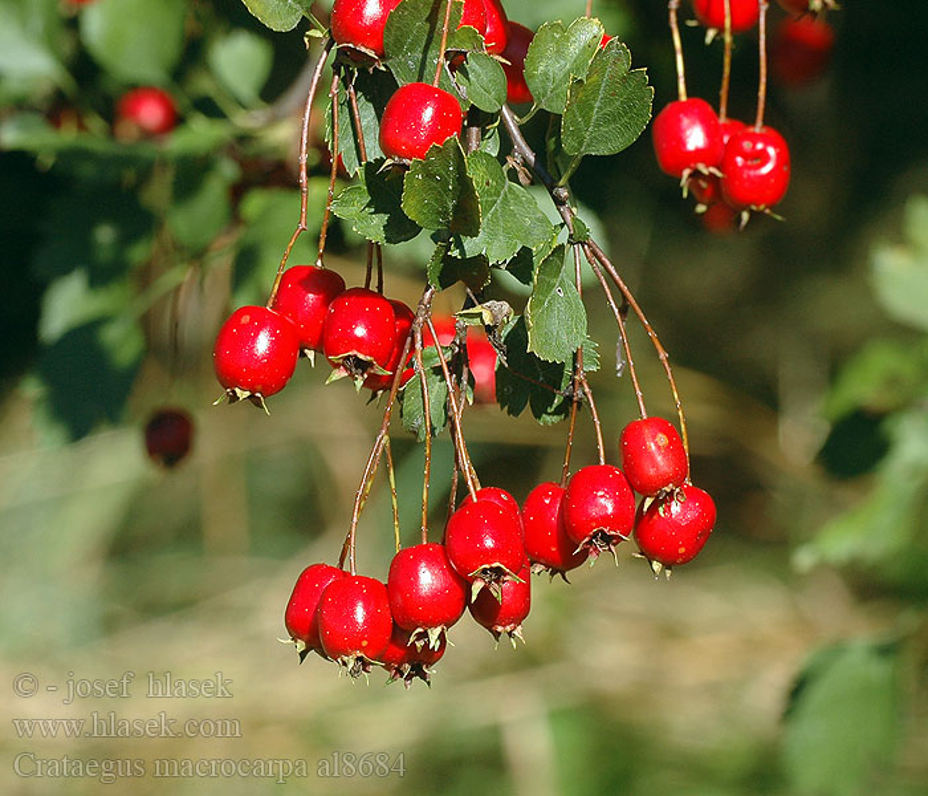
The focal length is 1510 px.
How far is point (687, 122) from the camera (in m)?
0.25
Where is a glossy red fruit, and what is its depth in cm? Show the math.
Position in the image: (426, 592)
Endpoints: (418, 544), (434, 648)
Span in pixels = sqrt((434 - 418)^2 + (648 - 544)^2) = 105 px
True span: about 1.5 cm
Distance = focal length * true span / span in pixels = 1510 * 1.5 / 105 = 21.6 cm
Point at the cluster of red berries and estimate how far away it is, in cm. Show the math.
Position in the image: (503, 556)
Endpoints: (296, 644), (686, 476)
Span in pixels = sqrt((686 - 296)^2 + (644 - 476)^2) = 425 px
True span: about 6.1 cm
Distance = focal length * true span / span in pixels = 1510 * 6.1 / 425 = 21.7 cm
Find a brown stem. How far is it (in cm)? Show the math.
Position in the image: (302, 169)
Endpoints: (271, 304), (326, 39)
Span in pixels = sqrt((326 - 271)^2 + (304 - 39)^2) = 271 px
True span: about 3.8 cm
Distance = focal length * true span / span in pixels = 1510 * 3.8 / 271 = 21.2 cm
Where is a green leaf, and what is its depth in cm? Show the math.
Position in the image: (606, 105)
Endpoints: (583, 154), (630, 53)
Span in pixels = sqrt((630 - 583)^2 + (154 - 53)^2) = 111 px
True span: about 1.6 cm
Distance = focal length * true span / span in pixels = 1510 * 1.6 / 111 = 21.8 cm
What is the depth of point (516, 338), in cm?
23.0
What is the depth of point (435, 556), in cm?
21.4
